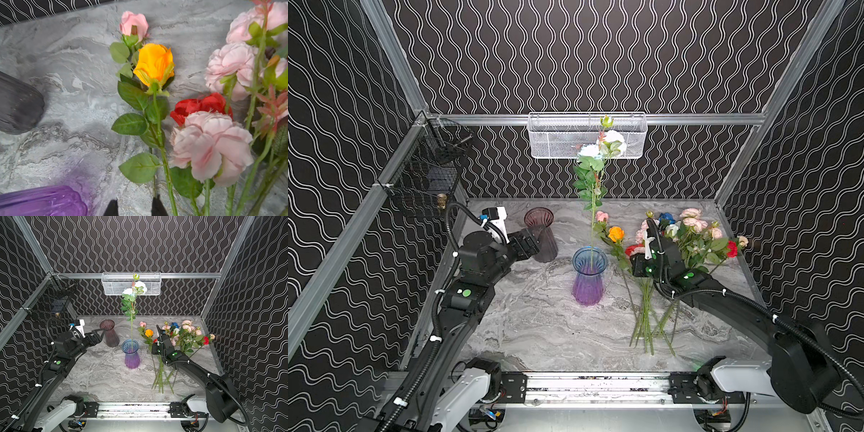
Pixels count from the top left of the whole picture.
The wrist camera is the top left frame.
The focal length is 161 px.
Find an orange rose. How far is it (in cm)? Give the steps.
Pixel: (154, 62)
Opposite edges: (137, 61), (173, 70)
Span in pixels = sqrt((173 - 137)**2 + (70 - 61)**2) = 37 px
Physical span ~ 5.8 cm
Distance from the camera = focal length * physical span / span in pixels = 161 * 5.8 / 37 = 25.2 cm
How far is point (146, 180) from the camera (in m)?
0.191
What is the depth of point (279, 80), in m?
0.160
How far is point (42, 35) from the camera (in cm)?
46.5
